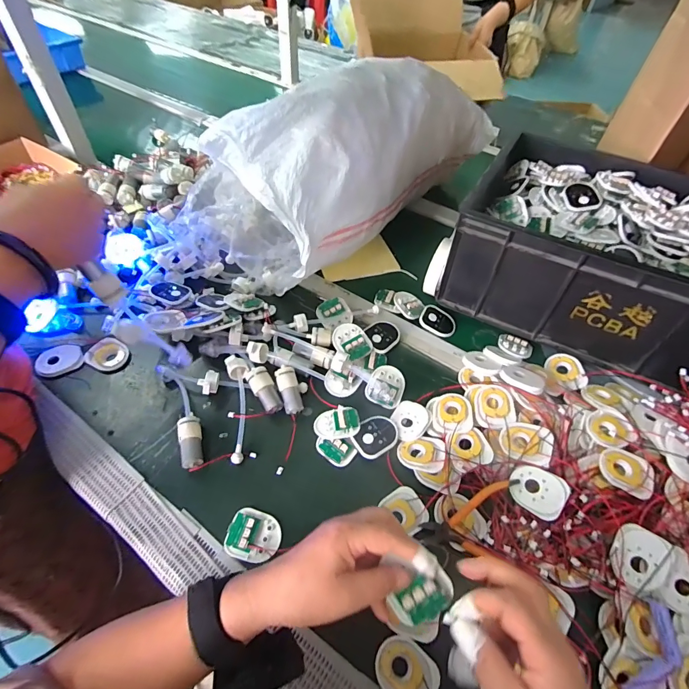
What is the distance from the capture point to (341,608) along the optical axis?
272mm

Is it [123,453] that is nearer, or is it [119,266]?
[123,453]

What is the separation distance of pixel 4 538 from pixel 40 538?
39mm

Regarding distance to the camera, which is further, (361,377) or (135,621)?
(361,377)

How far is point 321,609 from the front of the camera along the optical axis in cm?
26.9

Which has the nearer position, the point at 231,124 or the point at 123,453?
the point at 123,453

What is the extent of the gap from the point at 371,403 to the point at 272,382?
5.36 inches

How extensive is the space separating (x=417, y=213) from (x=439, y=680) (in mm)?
769

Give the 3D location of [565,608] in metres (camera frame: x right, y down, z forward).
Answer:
(0.221, 0.264, 0.389)

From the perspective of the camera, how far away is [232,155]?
0.575 meters

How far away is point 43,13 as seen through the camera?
1.606 metres

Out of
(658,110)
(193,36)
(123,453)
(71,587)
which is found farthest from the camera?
(193,36)

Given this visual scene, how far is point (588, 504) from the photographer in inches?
16.46

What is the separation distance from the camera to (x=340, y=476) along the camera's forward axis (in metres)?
0.564

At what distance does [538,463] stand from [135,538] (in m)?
0.461

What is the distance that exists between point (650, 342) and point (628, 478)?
0.188 meters

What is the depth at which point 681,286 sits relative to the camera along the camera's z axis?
0.448 metres

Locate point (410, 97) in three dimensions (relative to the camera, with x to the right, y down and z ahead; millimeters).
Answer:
(112, -422, 665)

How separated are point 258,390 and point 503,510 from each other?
327 millimetres

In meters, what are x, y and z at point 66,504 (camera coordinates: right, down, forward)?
(-0.350, 0.201, 0.490)

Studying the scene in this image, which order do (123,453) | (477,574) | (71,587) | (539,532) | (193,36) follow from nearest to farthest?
(477,574)
(539,532)
(123,453)
(71,587)
(193,36)

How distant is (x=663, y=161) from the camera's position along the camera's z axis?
0.951 m

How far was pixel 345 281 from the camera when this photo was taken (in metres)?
0.689
